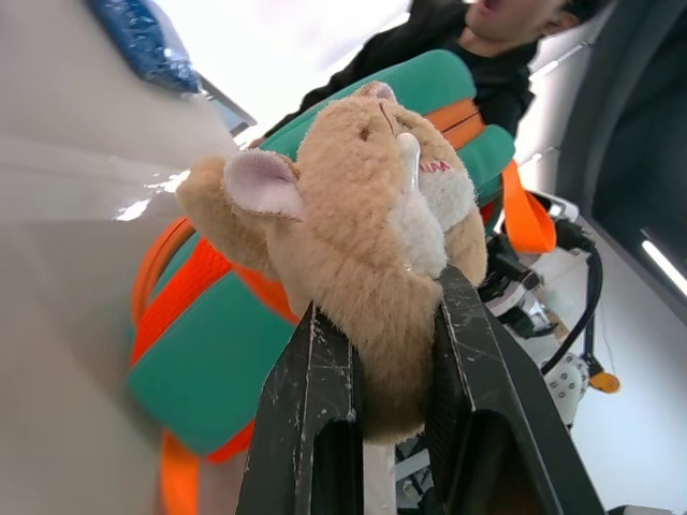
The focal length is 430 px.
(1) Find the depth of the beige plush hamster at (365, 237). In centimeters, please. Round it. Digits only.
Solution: 7
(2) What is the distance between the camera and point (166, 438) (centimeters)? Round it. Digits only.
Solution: 19
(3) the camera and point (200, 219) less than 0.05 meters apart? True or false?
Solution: False
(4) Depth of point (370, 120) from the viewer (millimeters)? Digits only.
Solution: 92
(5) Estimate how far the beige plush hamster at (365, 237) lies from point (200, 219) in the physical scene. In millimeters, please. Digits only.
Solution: 52
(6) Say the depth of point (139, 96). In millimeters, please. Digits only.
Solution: 450
